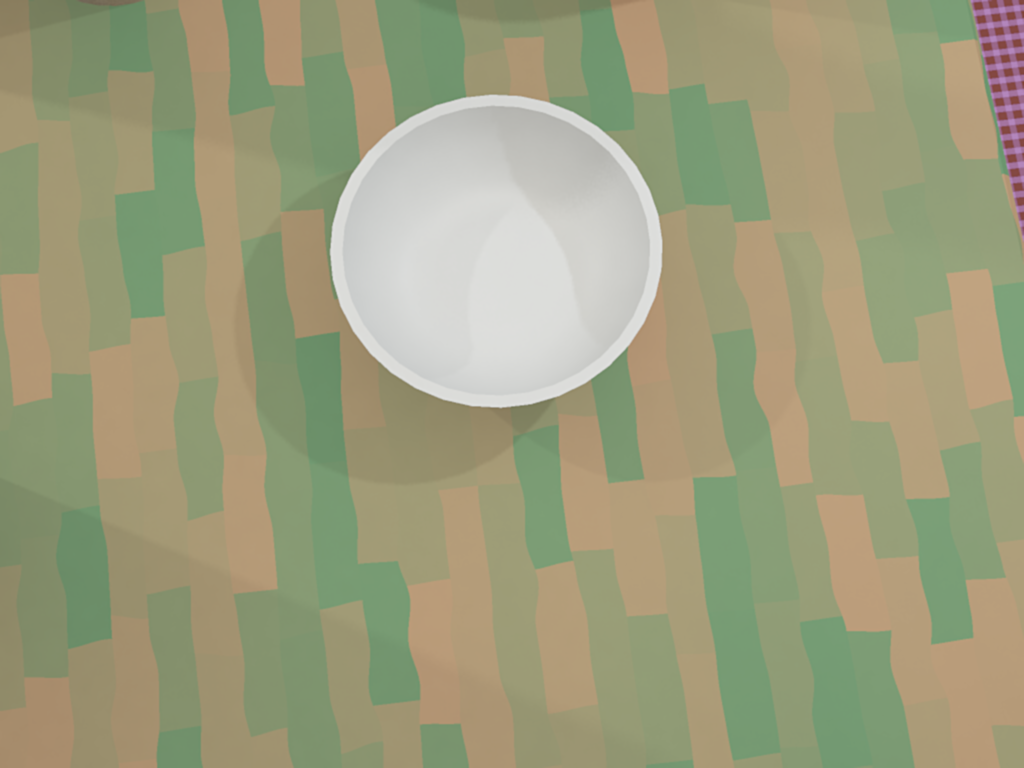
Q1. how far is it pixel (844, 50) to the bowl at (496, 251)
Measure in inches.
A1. 4.5

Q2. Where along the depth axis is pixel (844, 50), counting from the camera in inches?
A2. 19.7

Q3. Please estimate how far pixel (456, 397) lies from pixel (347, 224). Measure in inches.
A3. 2.1

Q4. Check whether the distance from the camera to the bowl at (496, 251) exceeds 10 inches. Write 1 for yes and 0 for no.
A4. 1

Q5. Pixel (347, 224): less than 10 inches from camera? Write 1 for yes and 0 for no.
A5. 0

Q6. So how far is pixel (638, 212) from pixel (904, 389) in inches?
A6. 3.3

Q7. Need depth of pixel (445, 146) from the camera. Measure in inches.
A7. 18.7

